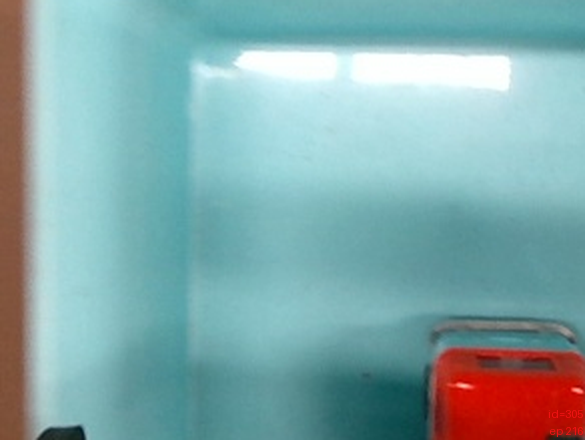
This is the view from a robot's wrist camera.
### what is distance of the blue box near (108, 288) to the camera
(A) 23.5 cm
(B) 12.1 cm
(A) 23.5 cm

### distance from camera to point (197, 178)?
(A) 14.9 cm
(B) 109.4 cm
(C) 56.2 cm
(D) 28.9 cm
(D) 28.9 cm

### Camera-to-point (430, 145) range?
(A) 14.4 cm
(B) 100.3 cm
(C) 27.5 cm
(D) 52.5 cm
(C) 27.5 cm

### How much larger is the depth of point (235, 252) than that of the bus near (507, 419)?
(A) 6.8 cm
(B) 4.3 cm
(A) 6.8 cm

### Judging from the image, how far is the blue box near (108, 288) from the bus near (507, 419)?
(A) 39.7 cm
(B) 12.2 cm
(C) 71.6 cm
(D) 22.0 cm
(B) 12.2 cm

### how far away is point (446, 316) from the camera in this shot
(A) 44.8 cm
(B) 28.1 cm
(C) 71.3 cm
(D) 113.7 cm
(B) 28.1 cm

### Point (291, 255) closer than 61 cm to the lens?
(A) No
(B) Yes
(B) Yes

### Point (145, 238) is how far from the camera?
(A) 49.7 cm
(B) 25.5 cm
(B) 25.5 cm

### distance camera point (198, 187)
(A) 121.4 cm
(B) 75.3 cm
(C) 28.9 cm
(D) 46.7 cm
(C) 28.9 cm

